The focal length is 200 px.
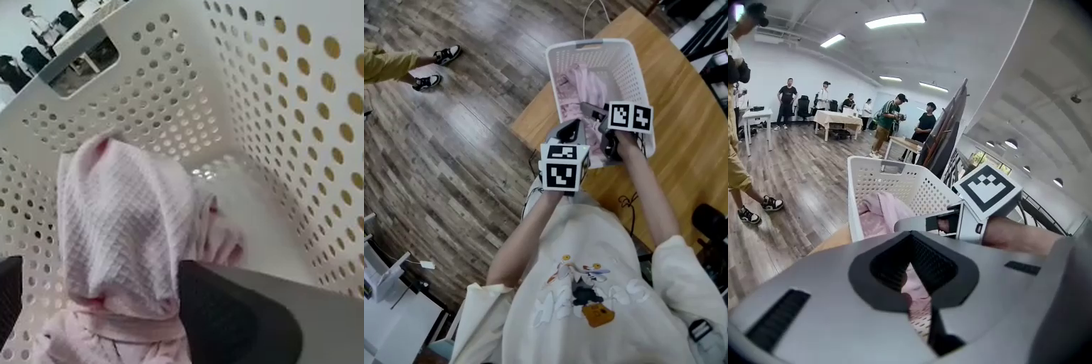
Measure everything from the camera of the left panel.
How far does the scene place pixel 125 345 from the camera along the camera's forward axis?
124mm

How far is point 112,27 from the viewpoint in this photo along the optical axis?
0.13m

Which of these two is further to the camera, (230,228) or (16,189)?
(230,228)

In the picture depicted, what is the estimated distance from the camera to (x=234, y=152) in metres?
0.26

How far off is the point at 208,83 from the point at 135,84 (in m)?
0.07

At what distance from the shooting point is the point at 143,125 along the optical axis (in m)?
0.21

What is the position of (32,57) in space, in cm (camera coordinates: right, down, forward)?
(-286.4, -265.0, 278.5)

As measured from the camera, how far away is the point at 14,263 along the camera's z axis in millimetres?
59

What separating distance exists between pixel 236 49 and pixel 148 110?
10.1cm

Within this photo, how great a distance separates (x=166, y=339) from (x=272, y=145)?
6.72 inches

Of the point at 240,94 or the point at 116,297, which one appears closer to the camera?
the point at 116,297

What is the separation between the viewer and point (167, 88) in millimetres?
188

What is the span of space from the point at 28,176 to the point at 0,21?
4.97m

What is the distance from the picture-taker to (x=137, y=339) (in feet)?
0.41

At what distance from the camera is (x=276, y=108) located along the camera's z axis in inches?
5.35

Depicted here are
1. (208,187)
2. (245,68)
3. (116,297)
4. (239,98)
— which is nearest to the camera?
(116,297)

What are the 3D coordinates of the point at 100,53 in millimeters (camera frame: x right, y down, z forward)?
(-1181, -2143, 2678)

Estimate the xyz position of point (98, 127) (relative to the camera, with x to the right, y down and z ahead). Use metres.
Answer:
(-0.086, -0.058, 0.191)

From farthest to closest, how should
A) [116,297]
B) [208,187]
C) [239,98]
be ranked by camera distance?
[208,187] → [239,98] → [116,297]

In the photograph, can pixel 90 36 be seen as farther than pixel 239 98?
No

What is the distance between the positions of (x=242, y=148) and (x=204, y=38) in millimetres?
130

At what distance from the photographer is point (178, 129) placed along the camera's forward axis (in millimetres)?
223

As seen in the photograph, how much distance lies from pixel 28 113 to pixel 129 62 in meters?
0.12
